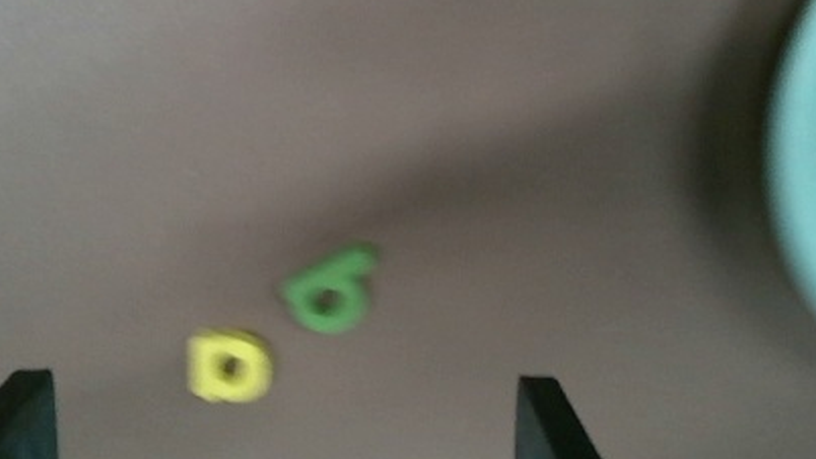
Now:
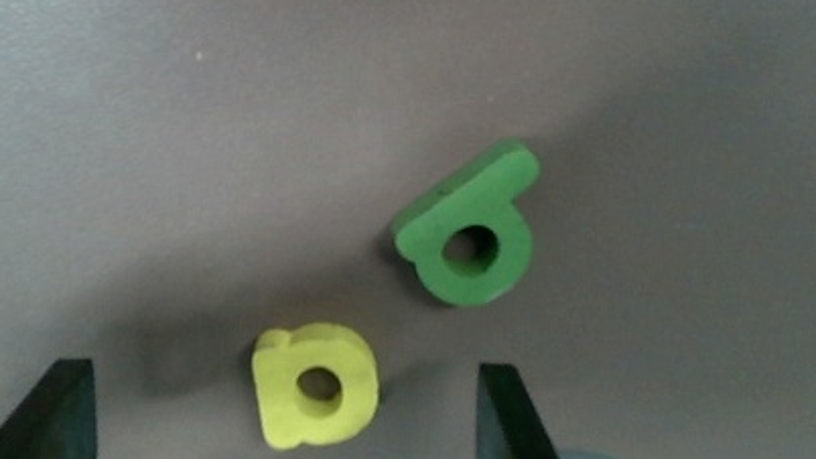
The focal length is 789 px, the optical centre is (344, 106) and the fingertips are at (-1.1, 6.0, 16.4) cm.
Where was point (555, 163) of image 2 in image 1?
[395, 257]
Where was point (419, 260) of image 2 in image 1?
[294, 303]
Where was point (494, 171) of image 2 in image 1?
[344, 260]
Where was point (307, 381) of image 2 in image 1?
[224, 363]
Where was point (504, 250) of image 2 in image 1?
[348, 305]
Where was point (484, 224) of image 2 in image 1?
[335, 289]
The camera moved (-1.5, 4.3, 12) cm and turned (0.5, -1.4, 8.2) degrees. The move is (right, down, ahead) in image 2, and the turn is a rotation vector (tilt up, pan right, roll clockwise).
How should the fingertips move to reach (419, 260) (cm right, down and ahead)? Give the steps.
Same point in image 1: (294, 303)
Lens distortion: small
Without the rotation = (294, 303) rotated by (-0.5, 1.4, -8.2) degrees = (342, 314)
Disparity in x = 342 - 419 = -77 px
Pixels from centre = 342 - 344 = -2 px
Depth = (focal length × move right - pixels from centre × move ahead) / disparity = (789 × (-1.5) - (-2) × 12) / (-77) = (-1183.5 - (-24)) / (-77) = -1159.5 / (-77) = 15.1 cm
Right of the camera = (x - centre x) × depth / focal length = (419 - 344) × 15.1 / 789 = 1.4 cm
Down from the camera = (y - centre y) × depth / focal length = (260 - 106) × 15.1 / 789 = 2.9 cm
Offset = (right, down, depth) - fingertips = (1.4, 2.9, 15.1) - (-1.1, 6.0, 16.4) = (2.5, -3.1, -1.3) cm
Between the fingers? no
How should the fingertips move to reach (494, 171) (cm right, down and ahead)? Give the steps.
Same point in image 1: (344, 260)
Lens distortion: small
Without the rotation = (344, 260) rotated by (-0.5, 1.4, -8.2) degrees = (386, 264)
Disparity in x = 386 - 494 = -108 px
Pixels from centre = 386 - 344 = 42 px
Depth = (focal length × move right - pixels from centre × move ahead) / disparity = (789 × (-1.5) - 42 × 12) / (-108) = (-1183.5 - 504) / (-108) = -1687.5 / (-108) = 15.6 cm
Right of the camera = (x - centre x) × depth / focal length = (494 - 344) × 15.6 / 789 = 3.0 cm
Down from the camera = (y - centre y) × depth / focal length = (171 - 106) × 15.6 / 789 = 1.3 cm
Offset = (right, down, depth) - fingertips = (3.0, 1.3, 15.6) - (-1.1, 6.0, 16.4) = (4.1, -4.7, -0.8) cm
Between the fingers? no
